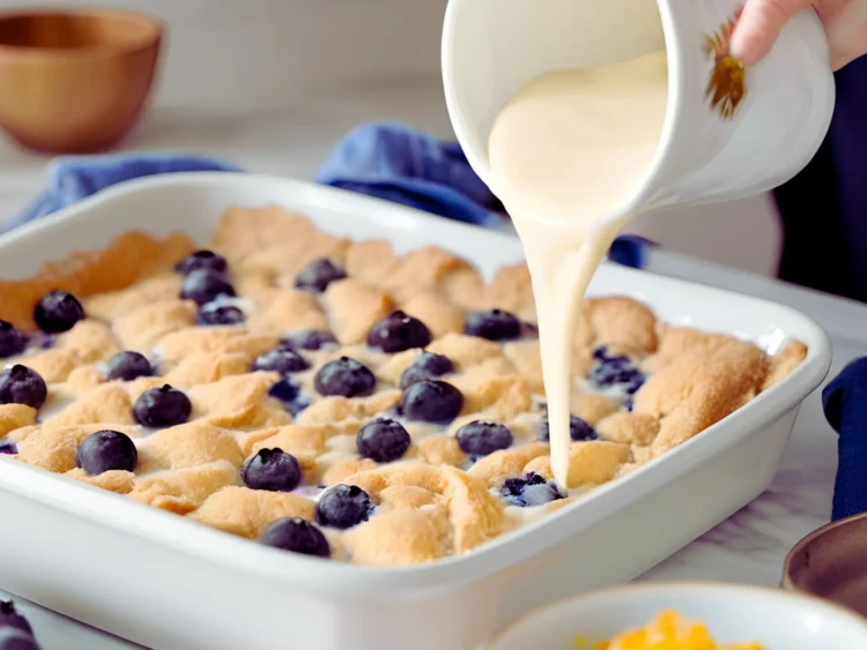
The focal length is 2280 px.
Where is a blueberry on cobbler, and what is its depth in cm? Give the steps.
Pixel: (296, 537)
Endpoints: (262, 530), (332, 550)
Apparent span = sqrt((332 - 262)^2 + (550 - 530)^2) = 73 px
Actual span ≈ 1.8 cm
Depth = focal length * actual span / apparent span = 2280 * 1.8 / 73 = 56.2 cm
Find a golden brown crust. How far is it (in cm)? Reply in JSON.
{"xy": [324, 427], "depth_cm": 64.5}
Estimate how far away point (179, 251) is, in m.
0.776
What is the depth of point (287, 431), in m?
0.639
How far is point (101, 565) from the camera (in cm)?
57.2
